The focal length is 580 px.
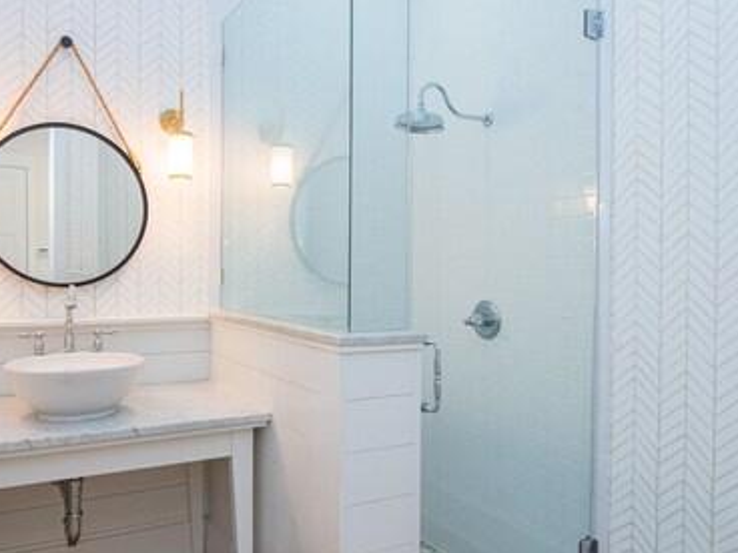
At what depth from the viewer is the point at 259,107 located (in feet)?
6.77

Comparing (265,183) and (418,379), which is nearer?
(418,379)

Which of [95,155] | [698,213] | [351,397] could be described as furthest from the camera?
[95,155]

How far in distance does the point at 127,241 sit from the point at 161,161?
0.35 metres

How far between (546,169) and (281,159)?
3.06 ft

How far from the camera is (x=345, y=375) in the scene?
143 centimetres

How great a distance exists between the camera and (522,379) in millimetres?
2144

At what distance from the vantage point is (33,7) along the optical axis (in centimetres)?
198

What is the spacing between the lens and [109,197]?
83.5 inches

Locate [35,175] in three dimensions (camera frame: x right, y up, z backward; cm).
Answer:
(-121, 37, -200)

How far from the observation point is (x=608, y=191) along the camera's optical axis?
6.55 ft

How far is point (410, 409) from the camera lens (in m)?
1.53

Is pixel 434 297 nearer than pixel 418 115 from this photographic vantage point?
No

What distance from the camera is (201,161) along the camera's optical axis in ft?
7.55

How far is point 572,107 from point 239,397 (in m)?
1.53

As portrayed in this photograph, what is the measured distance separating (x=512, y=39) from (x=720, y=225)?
94cm

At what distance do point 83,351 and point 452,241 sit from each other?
1.45 m

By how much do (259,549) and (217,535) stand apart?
35cm

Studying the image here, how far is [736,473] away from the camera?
1659mm

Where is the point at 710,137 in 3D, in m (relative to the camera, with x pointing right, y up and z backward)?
(0.95, 0.39, -1.72)

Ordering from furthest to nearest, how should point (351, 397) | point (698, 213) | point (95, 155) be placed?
point (95, 155), point (698, 213), point (351, 397)

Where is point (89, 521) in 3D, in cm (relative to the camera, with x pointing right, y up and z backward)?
(-103, -90, -204)

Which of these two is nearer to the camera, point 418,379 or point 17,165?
point 418,379
